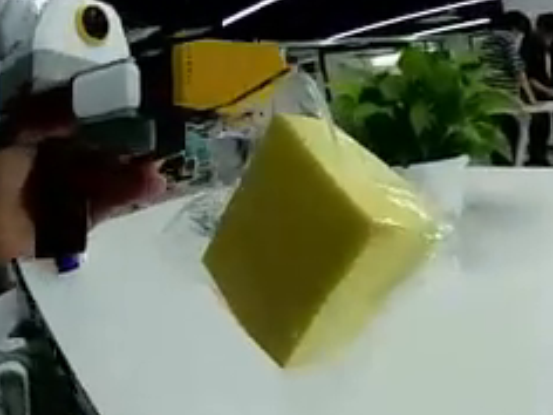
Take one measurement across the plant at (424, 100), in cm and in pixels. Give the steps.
Actual size: about 18.8 cm
Opposite edges: (420, 49), (429, 159)
Size in pixels = sqrt((429 - 420)^2 + (159 - 49)^2) = 110 px
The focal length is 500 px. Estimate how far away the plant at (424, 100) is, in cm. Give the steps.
Depth = focal length * actual size / size in pixels = 500 * 18.8 / 110 = 85.5 cm
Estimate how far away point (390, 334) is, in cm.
54.3
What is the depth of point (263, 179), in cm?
18.9
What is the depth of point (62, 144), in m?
0.23
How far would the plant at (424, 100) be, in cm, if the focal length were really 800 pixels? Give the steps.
Depth = focal length * actual size / size in pixels = 800 * 18.8 / 110 = 136.7 cm
